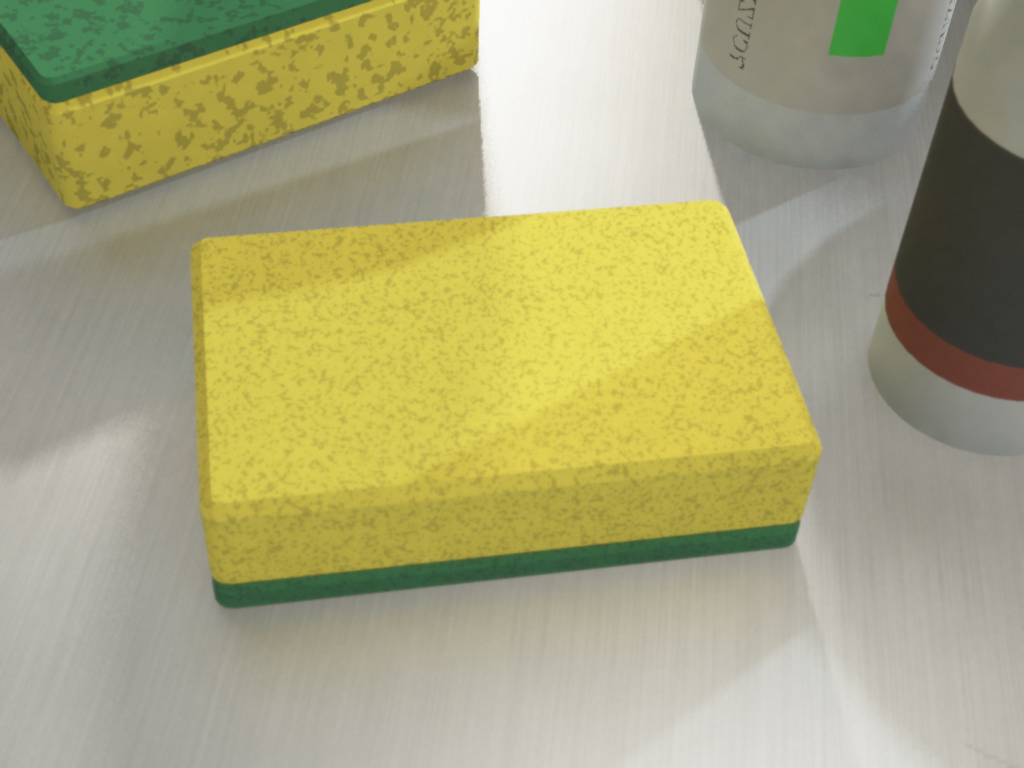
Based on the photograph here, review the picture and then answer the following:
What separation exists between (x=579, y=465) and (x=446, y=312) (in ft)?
0.131

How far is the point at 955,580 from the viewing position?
0.858 feet

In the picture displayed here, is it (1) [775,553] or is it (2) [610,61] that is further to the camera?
(2) [610,61]

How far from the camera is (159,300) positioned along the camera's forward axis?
0.982ft

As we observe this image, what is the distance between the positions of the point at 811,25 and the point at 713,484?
11.3 cm

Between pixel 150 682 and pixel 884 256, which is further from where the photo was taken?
pixel 884 256

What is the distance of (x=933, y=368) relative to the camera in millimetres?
274

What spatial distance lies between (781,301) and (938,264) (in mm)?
49

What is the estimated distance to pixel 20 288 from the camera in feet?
0.984

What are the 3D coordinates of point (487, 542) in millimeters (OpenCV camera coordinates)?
(-4, 26, 248)

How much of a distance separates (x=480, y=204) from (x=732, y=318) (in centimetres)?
7.8

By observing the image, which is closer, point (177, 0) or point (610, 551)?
point (610, 551)

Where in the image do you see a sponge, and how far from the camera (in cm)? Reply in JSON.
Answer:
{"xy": [488, 401], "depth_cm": 24.9}

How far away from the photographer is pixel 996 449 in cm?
28.0

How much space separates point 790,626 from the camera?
0.254 m

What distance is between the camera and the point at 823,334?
301 mm

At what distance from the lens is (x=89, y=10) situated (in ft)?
1.008

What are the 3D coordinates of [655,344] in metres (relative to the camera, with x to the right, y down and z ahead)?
(0.024, -0.007, 0.260)
